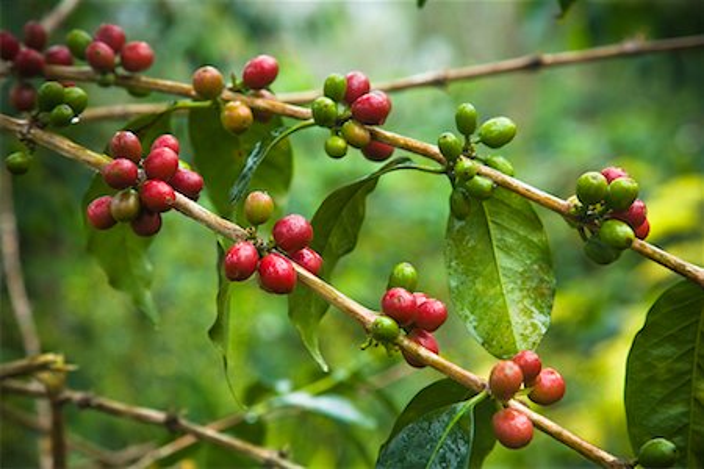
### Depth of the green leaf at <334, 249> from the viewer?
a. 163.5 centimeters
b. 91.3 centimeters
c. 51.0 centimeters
c

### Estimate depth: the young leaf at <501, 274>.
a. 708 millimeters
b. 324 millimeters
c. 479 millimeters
c

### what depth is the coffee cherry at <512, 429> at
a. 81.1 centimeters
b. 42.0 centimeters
b

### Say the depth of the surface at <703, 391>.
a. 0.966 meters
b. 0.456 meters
b

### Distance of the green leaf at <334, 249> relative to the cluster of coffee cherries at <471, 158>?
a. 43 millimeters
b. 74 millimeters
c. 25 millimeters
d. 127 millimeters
b

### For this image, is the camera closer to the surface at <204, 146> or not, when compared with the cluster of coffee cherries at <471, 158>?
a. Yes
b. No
b

